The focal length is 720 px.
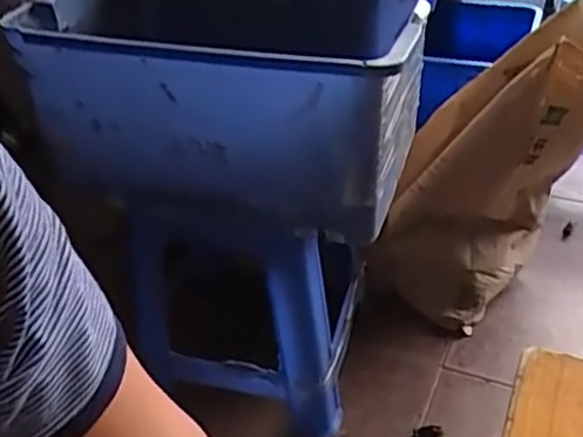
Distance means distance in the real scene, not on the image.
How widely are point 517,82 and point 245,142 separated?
0.560m

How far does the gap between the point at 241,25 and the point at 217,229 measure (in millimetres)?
307

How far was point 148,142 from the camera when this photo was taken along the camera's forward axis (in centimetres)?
90.0

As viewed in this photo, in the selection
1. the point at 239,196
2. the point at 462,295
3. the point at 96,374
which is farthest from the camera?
the point at 462,295

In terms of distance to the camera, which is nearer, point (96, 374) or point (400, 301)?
point (96, 374)

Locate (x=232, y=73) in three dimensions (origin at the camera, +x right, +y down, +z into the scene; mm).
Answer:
(-62, -154, 765)

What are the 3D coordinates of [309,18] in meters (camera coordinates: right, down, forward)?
(0.025, -0.288, 1.028)

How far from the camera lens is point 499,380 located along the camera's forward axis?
1.298 m

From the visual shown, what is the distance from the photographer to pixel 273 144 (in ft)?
2.838

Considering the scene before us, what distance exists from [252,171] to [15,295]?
67.6 centimetres

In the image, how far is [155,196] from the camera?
991mm

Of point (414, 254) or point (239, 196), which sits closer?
point (239, 196)

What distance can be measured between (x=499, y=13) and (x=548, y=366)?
1534mm

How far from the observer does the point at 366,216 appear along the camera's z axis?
34.83 inches

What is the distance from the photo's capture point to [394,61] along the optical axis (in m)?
0.722

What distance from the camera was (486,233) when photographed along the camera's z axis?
1.386 metres

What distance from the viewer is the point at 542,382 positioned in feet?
1.204

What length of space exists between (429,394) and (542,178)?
45.5 centimetres

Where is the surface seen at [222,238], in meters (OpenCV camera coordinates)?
(-0.095, 0.027, 1.008)

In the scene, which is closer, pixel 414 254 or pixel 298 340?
pixel 298 340

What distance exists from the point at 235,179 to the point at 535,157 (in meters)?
0.604

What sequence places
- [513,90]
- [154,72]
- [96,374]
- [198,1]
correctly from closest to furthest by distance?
[96,374] → [154,72] → [198,1] → [513,90]

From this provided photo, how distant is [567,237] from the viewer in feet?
5.173
